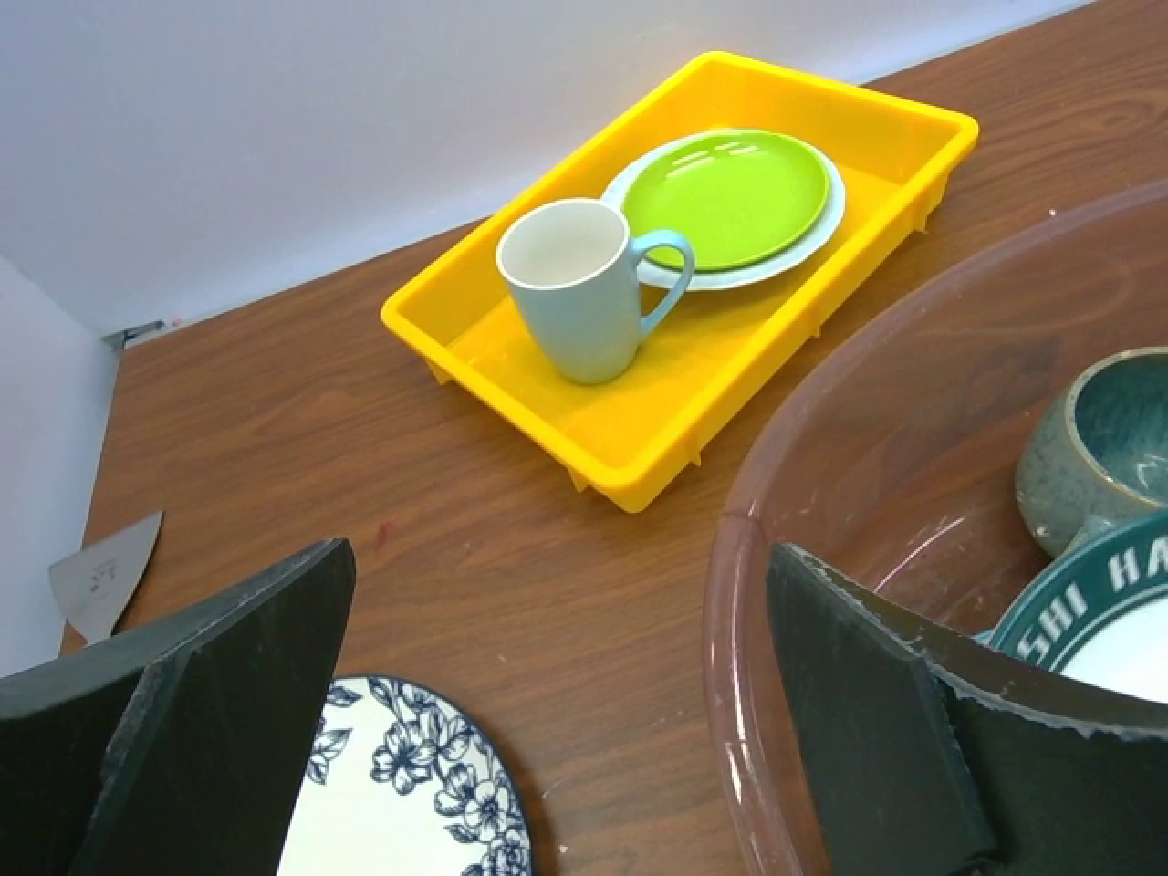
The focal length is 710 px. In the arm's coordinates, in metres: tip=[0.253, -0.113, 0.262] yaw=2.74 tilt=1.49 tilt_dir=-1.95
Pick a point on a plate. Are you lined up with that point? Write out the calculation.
Plate: pixel (743, 192)
Where the gripper would land if lowered vertically: (689, 793)
Gap right in the picture ≈ 0.077 m
Gap up in the picture ≈ 0.394 m
Picture right, in the arm's axes = (cos(yaw), sin(yaw)) = (cos(2.74), sin(2.74)) = (-0.920, 0.391)
Picture up, in the arm's axes = (-sin(yaw), cos(yaw)) = (-0.391, -0.920)
Move = gap right × picture right + gap up × picture up = 0.077 × (-0.920, 0.391) + 0.394 × (-0.391, -0.920) = (-0.225, -0.332) m
Goal = tip + move = (0.253, -0.113) + (-0.225, -0.332) = (0.028, -0.445) m
Distance to move = √((-0.225)² + (-0.332)²) = 0.401 m
Lined up (within 0.02 m)? 0.401 ≥ 0.02, so no
